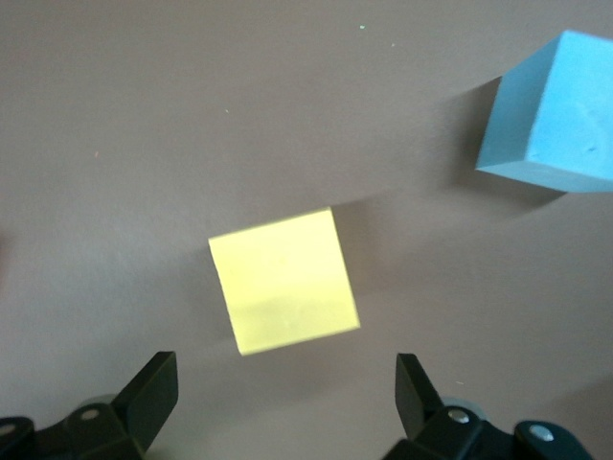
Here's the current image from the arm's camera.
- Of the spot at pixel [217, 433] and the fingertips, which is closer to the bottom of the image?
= The spot at pixel [217, 433]
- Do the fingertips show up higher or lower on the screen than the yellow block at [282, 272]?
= Lower
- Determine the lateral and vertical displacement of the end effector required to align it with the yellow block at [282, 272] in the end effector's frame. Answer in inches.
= left by 0.1, up by 1.7
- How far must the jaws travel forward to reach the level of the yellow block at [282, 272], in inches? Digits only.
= 0.7
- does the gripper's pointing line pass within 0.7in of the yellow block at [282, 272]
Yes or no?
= No
